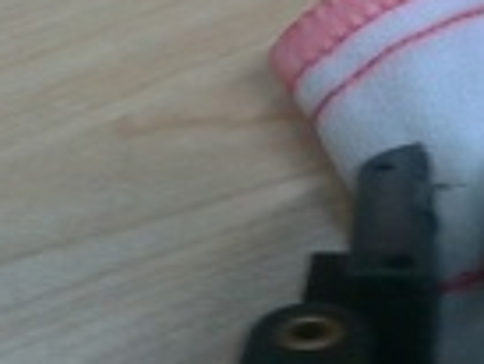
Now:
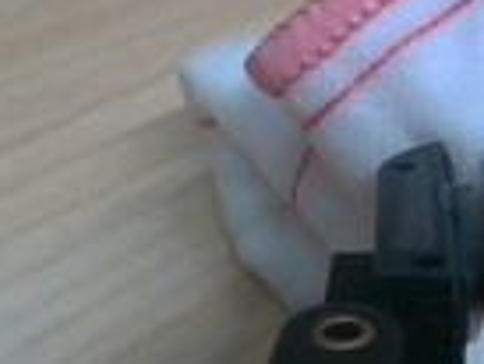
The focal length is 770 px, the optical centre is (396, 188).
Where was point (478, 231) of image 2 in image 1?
moved
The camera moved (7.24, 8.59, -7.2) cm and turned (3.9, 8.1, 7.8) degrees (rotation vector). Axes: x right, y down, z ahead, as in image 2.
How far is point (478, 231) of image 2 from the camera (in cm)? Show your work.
Same point in image 1: it moved, so can't triangulate
Depth ≈ 9.9 cm
